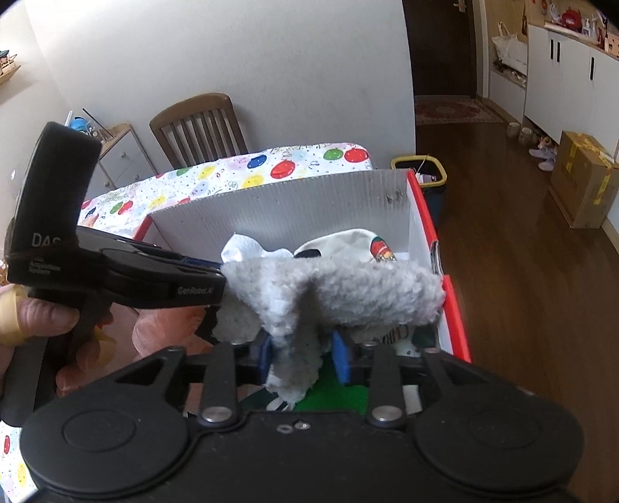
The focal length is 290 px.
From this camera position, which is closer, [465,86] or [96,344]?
[96,344]

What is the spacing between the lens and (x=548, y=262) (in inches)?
39.38

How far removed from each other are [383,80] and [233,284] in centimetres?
116.5

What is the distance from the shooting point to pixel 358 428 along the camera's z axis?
5.2cm

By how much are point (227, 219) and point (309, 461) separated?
275mm

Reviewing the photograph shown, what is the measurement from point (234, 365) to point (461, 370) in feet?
0.224

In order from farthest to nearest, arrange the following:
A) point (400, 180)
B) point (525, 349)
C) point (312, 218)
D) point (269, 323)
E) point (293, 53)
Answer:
1. point (293, 53)
2. point (525, 349)
3. point (312, 218)
4. point (400, 180)
5. point (269, 323)

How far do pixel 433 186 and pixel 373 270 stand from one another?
3.677ft

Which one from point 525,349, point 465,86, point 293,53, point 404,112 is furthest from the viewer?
point 465,86

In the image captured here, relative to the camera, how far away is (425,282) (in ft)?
0.487

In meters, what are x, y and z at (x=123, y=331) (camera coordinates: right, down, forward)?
(-0.169, 0.063, 0.227)

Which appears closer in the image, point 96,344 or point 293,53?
point 96,344

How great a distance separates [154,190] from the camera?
563 mm

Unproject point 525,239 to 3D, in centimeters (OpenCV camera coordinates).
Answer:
(109.5, -12.2, 111.2)

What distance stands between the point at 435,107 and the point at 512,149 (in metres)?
0.866

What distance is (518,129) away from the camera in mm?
1583

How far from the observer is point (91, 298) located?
0.112 meters

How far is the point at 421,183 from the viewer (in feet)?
3.607

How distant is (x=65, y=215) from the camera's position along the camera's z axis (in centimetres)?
9.2

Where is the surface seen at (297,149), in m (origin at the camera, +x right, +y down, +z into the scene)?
(-0.012, -0.213, 0.509)

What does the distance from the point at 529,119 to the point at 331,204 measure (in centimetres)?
243.1

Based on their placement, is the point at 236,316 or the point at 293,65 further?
the point at 293,65

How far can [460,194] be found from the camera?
1.396 metres
